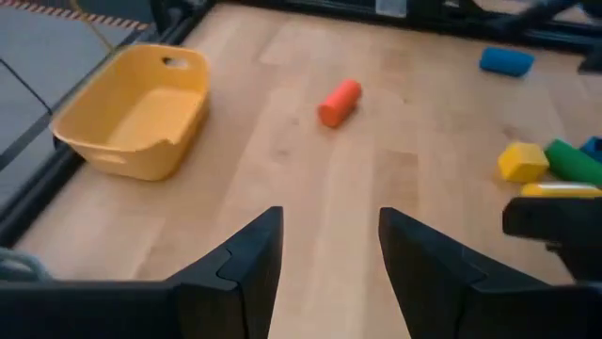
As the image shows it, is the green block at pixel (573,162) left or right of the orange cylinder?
right
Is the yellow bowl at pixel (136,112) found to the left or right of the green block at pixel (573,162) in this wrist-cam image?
left
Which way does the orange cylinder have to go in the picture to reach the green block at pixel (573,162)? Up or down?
down
